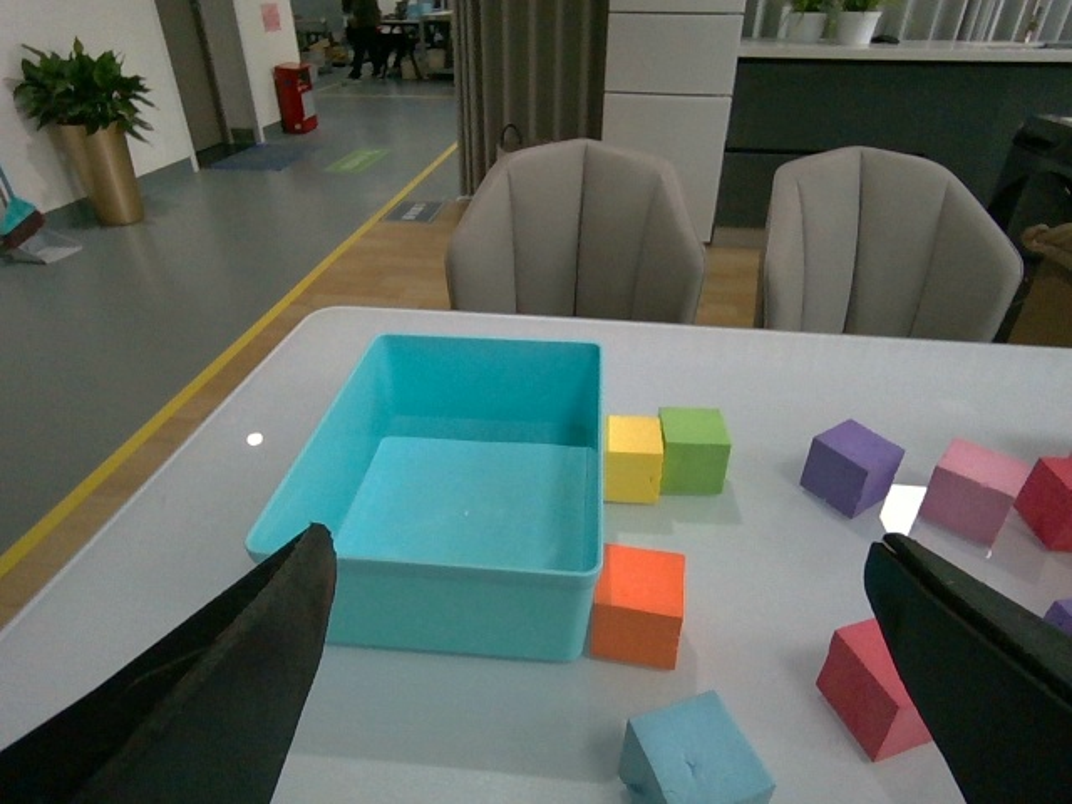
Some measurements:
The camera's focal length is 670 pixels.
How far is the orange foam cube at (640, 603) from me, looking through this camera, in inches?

17.8 inches

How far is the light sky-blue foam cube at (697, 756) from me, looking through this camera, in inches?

14.2 inches

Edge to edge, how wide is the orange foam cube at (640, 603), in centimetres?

5.9 centimetres

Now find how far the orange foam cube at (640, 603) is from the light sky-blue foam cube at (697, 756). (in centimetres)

10.8 centimetres

